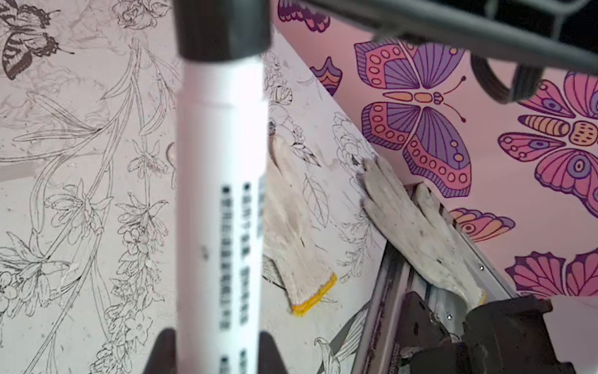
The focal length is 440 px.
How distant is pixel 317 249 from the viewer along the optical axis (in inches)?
19.44

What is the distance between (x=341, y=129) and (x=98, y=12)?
0.362 meters

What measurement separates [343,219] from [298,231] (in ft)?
0.323

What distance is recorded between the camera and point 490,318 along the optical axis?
433mm

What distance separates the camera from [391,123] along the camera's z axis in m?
0.707

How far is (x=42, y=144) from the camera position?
0.988ft

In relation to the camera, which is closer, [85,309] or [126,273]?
[85,309]

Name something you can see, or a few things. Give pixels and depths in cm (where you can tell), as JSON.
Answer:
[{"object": "black pen cap", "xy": [216, 8]}, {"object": "white pen", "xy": [222, 199], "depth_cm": 5.9}]

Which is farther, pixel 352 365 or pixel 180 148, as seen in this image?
pixel 352 365

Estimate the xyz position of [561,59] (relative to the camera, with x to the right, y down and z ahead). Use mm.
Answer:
(45, -22, 85)

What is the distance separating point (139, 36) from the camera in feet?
1.367

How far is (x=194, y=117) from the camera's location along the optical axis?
0.055 m

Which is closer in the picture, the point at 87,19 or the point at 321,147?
the point at 87,19

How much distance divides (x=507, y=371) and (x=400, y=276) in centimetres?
17.9

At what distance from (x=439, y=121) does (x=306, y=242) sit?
0.322m

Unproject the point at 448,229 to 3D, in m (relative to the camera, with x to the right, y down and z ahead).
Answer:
(0.206, 0.050, 0.704)

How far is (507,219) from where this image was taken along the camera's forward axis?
0.731 metres

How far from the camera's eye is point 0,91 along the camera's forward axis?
290mm
